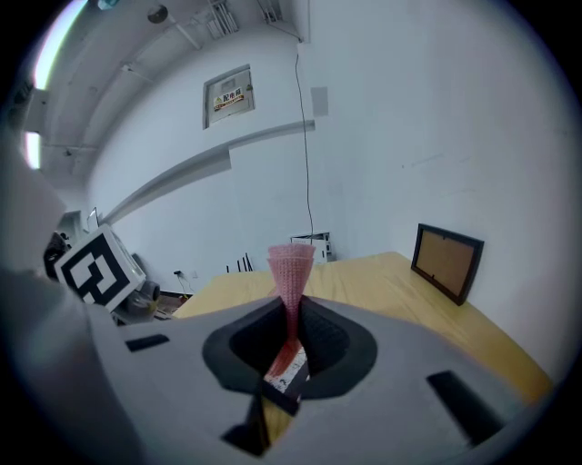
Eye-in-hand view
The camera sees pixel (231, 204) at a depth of 1122 mm.
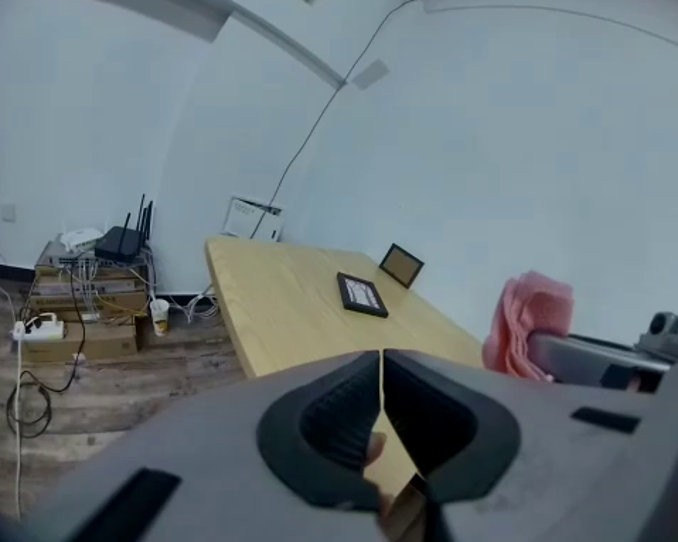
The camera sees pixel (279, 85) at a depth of 803 mm.
